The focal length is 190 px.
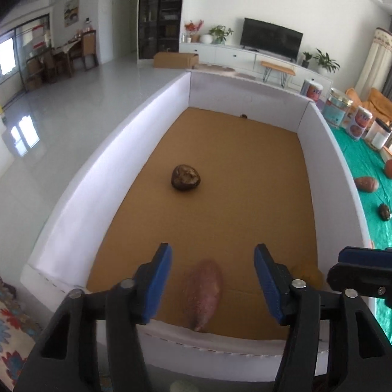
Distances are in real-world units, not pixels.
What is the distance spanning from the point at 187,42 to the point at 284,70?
1533 millimetres

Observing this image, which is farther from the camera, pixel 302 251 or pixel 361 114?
pixel 361 114

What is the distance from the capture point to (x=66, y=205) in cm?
13.9

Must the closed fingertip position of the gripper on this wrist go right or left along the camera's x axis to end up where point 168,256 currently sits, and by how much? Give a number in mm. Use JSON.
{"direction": "left", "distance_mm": 27}

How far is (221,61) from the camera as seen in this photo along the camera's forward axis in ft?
7.378

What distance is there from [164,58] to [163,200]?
2.833 metres

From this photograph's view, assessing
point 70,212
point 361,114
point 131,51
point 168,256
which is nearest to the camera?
point 168,256

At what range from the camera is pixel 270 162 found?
320 millimetres

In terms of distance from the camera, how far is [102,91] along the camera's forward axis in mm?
1868

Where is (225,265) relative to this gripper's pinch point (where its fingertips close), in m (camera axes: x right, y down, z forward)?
(0.023, 0.045, 0.077)

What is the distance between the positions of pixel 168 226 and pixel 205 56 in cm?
296.0

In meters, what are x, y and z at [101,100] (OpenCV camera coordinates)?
(-1.089, -1.079, 1.711)

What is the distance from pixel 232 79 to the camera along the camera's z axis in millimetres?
351

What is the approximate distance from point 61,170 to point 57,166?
0.079 m

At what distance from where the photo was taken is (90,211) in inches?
6.95

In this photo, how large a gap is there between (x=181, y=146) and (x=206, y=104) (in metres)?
0.161

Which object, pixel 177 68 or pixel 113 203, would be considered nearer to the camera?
pixel 113 203

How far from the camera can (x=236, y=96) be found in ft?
1.241

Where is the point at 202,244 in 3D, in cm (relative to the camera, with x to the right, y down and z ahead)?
(0.8, 5.9, 22.2)

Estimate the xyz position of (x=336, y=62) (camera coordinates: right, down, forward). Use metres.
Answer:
(1.992, -1.986, 1.587)

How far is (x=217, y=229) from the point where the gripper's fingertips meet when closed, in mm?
107

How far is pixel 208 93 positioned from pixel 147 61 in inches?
121.98

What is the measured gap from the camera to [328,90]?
1.912 m

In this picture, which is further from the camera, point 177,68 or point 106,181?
point 177,68

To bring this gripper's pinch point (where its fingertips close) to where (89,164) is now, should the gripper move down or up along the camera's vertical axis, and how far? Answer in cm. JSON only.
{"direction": "up", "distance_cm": 7.0}

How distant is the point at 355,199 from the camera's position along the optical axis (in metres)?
0.156

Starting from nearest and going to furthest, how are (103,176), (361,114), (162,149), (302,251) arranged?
(103,176)
(302,251)
(162,149)
(361,114)
